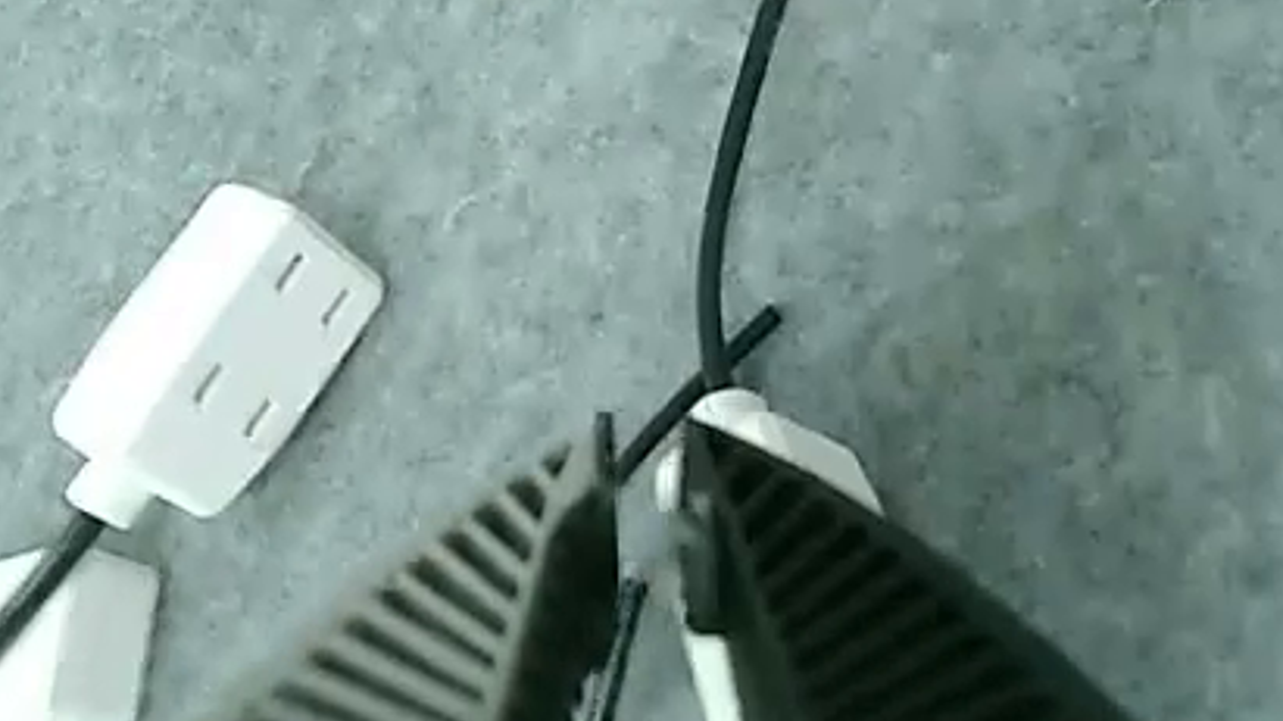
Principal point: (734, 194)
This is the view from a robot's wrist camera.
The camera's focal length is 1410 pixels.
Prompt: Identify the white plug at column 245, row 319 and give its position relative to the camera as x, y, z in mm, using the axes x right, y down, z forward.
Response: -70, 17, 202

